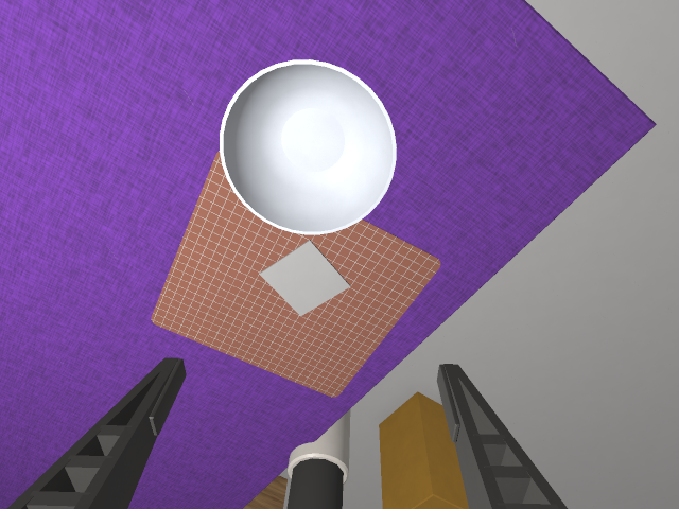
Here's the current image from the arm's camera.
Q1. How far is the tile at x=305, y=278 from me, looking through this camera?
A1. 0.470 m

Q2. Range to the bowl at x=308, y=146?
A2. 0.395 m

Q3. What is the range offset of pixel x=649, y=464 behind pixel x=570, y=36?
A3. 0.877 m

Q4. From where this photo was taken, how far away is pixel x=360, y=354?
A4. 0.526 m

